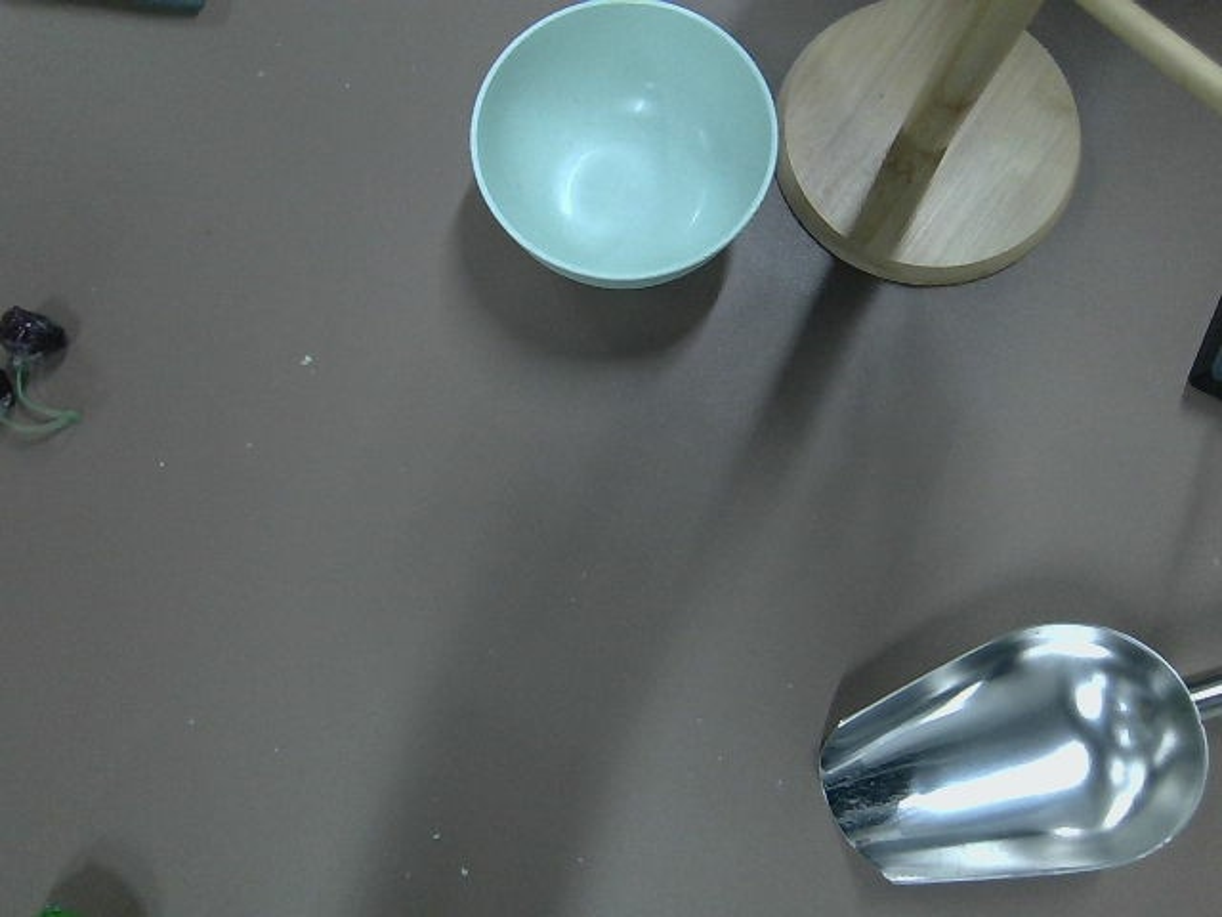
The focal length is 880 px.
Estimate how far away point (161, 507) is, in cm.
41.8
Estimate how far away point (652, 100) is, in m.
0.429
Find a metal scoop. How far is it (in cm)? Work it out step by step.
Position in the image: (1041, 755)
Edges: (1012, 632), (1034, 874)
Apparent span = √((1034 - 1012)² + (874 - 632)²) = 243 px
True span ≈ 10.0 cm
Depth = focal length · true span / apparent span = 880 · 10.0 / 243 = 36.2 cm
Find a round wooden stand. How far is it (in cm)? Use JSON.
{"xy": [930, 134], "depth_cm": 41.5}
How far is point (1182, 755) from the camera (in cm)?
35.3
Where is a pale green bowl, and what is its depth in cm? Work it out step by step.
Position in the image: (625, 119)
Edges: (519, 243), (727, 35)
Apparent span = √((727 - 519)² + (243 - 35)²) = 294 px
True span ≈ 13.2 cm
Depth = focal length · true span / apparent span = 880 · 13.2 / 294 = 39.5 cm
